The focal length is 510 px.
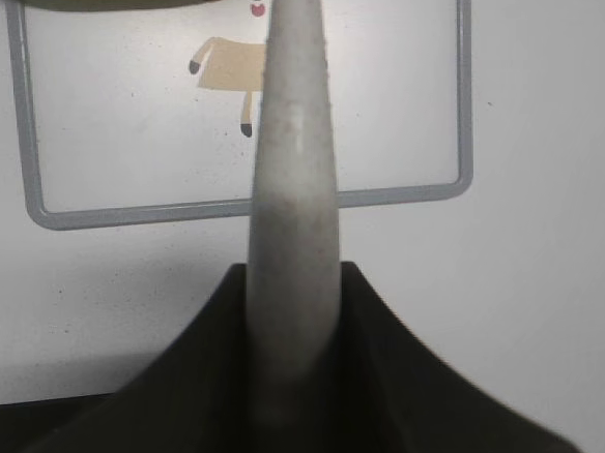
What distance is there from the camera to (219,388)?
73 mm

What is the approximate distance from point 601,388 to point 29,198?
32.2 centimetres

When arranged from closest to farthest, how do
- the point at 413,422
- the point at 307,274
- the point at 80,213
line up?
the point at 413,422
the point at 307,274
the point at 80,213

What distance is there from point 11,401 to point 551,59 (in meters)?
0.32

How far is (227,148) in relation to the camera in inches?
9.73

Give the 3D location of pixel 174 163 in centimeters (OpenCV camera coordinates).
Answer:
(-6.2, -3.0, 24.5)

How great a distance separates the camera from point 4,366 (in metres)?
0.26

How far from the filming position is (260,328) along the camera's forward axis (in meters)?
0.09

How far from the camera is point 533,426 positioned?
0.208 feet

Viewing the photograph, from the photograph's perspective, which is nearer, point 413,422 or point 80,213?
point 413,422

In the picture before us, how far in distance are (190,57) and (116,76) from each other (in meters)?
0.04

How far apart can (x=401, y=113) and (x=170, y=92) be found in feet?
0.38

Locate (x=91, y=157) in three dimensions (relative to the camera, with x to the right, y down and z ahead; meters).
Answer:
(-0.100, -0.033, 0.240)

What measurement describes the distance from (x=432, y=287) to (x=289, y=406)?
200 millimetres

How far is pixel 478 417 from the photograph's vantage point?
65mm

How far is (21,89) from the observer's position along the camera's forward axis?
0.762 ft

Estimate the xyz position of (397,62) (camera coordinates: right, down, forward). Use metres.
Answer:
(0.048, -0.082, 0.252)

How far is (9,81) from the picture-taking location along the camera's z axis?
0.23m

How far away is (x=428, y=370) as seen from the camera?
7.8 cm

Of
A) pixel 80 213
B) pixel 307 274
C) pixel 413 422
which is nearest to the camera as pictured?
pixel 413 422

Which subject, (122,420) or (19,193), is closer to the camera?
(122,420)

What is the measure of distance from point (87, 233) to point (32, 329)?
2.14 inches
